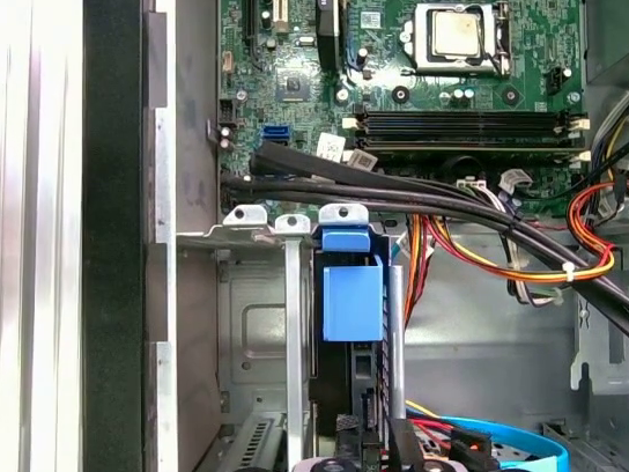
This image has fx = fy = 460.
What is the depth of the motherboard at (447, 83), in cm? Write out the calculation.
True size: about 24.4 cm
Edge pixels: (220, 83), (581, 83)
Size in the image = 581 - 220 = 361 px
Distance = focal length * true size / size in the image = 460 * 24.4 / 361 = 31.1 cm
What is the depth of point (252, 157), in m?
0.279
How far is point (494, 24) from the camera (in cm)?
30.4
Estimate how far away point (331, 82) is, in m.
0.303
